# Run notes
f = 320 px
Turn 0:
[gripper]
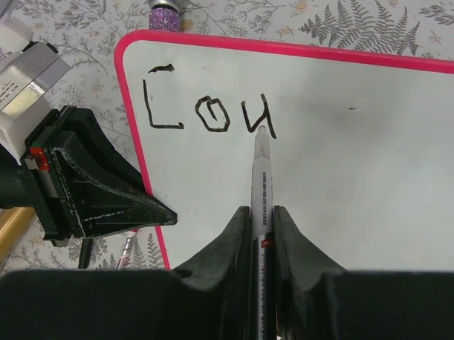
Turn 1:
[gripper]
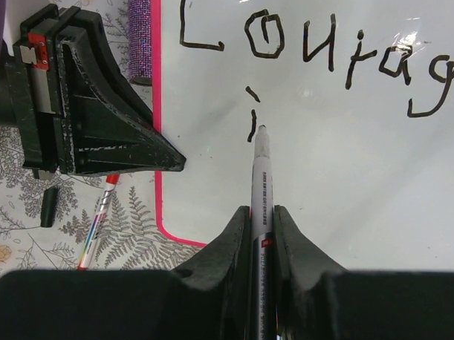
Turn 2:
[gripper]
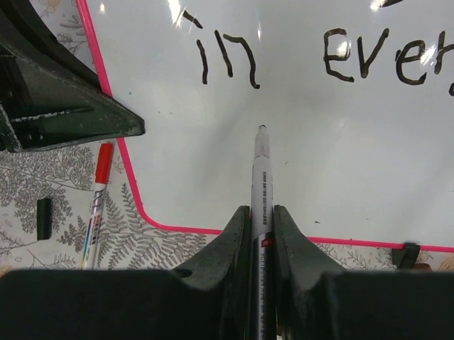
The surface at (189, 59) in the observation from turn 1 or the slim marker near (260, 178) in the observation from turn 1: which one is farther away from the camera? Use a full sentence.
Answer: Of the pair the surface at (189, 59) in the observation from turn 1 and the slim marker near (260, 178) in the observation from turn 1, the one farther out is the surface at (189, 59) in the observation from turn 1.
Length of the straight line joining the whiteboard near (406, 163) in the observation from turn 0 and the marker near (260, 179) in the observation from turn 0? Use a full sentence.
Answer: The whiteboard near (406, 163) in the observation from turn 0 and the marker near (260, 179) in the observation from turn 0 sit about 12.9 centimetres from each other.
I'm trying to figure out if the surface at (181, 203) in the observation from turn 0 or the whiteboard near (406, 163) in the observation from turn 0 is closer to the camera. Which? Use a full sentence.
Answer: Comparing the surface at (181, 203) in the observation from turn 0 with the whiteboard near (406, 163) in the observation from turn 0, the nearer to the camera is the whiteboard near (406, 163) in the observation from turn 0.
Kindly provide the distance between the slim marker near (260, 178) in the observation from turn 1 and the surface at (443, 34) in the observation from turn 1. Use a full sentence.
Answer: The 3D distance between the slim marker near (260, 178) in the observation from turn 1 and the surface at (443, 34) in the observation from turn 1 comes to 13.7 centimetres.
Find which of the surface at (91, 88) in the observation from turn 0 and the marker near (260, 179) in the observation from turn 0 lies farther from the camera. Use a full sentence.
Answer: Of the surface at (91, 88) in the observation from turn 0 and the marker near (260, 179) in the observation from turn 0, the camera is farther from the surface at (91, 88) in the observation from turn 0.
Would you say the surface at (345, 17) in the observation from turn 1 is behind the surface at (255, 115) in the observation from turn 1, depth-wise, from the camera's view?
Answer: No.
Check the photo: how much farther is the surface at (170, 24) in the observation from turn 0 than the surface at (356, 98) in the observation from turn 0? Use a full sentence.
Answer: Subtracting the depth of the surface at (356, 98) in the observation from turn 0 from that of the surface at (170, 24) in the observation from turn 0 gives 24.7 centimetres.
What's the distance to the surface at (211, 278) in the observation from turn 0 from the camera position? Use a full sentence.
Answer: From the lens, the surface at (211, 278) in the observation from turn 0 is about 6.9 centimetres away.
